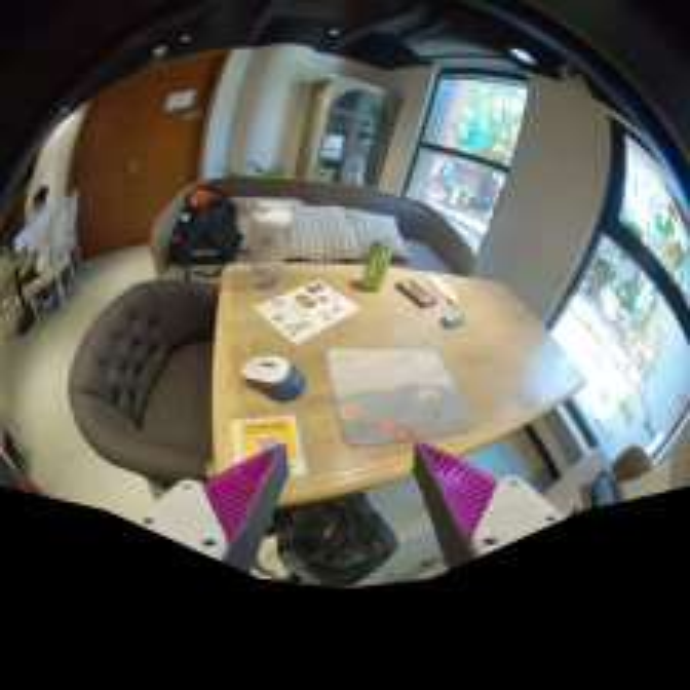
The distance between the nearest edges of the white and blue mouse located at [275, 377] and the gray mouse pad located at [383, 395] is 2.3 in.
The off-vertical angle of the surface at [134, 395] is 17°.
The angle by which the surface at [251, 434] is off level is 1°.
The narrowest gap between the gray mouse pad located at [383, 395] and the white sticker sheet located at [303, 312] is 2.1 in.
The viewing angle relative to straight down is 48°.
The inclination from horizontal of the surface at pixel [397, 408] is 1°.
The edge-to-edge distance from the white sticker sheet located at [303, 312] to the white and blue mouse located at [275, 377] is 3.8 in.
